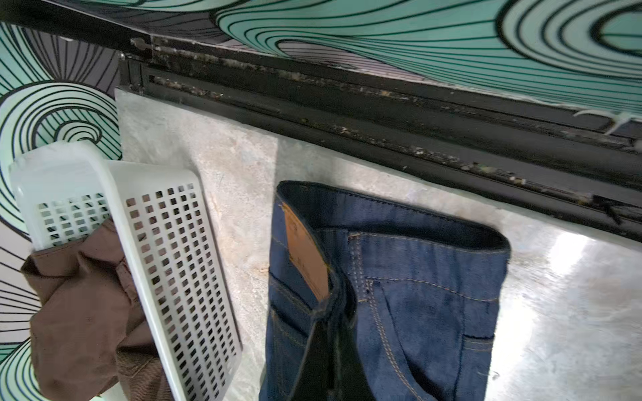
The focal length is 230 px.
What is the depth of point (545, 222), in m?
0.154
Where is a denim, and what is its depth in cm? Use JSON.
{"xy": [418, 265], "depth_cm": 17.5}
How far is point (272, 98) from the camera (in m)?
0.228
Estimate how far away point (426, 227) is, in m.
0.176
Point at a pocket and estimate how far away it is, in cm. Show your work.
Location: (478, 347)
Edge pixels: (460, 366), (488, 370)
Span in pixels = √((488 − 460)² + (370 − 366)²) = 28 px
Real span ≈ 2.2 cm
Distance = focal length × real span ÷ span in pixels = 230 × 2.2 ÷ 28 = 18.1 cm
